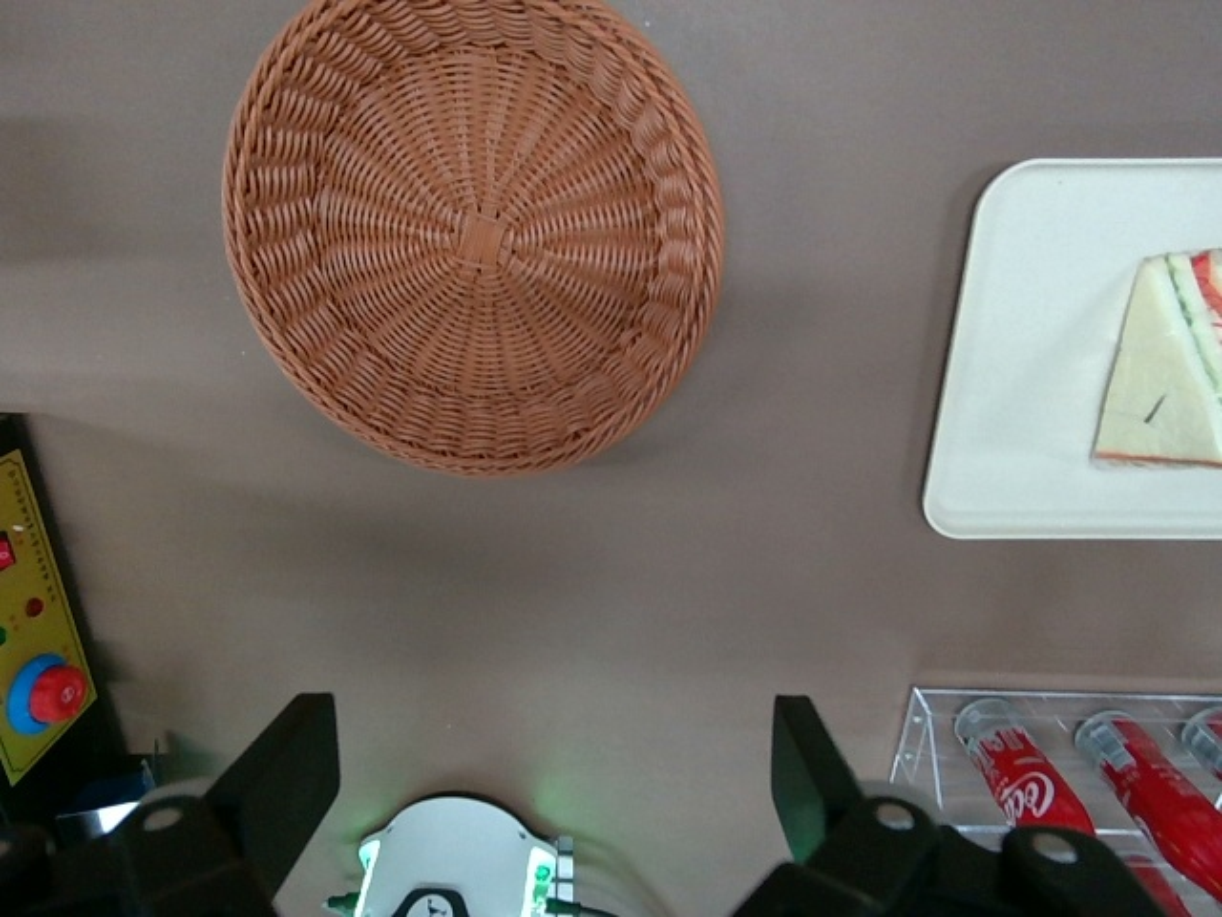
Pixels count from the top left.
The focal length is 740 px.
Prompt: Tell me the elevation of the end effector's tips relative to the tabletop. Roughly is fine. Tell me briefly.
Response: The drop is 37 cm.

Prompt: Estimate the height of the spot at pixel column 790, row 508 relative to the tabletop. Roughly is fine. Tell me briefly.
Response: Its height is 0 cm.

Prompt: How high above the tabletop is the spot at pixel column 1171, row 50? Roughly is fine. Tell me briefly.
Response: Its height is 0 cm.

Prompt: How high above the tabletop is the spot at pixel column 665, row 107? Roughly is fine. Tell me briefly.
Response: It's 6 cm up.

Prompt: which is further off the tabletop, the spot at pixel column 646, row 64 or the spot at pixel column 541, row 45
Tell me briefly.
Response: It's the spot at pixel column 646, row 64.

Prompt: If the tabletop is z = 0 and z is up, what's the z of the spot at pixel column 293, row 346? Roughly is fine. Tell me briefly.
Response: Its height is 5 cm.

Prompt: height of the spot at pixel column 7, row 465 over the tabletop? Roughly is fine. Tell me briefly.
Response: Its height is 3 cm.

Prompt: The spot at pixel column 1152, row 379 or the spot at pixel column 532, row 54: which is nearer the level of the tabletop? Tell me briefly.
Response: It's the spot at pixel column 532, row 54.

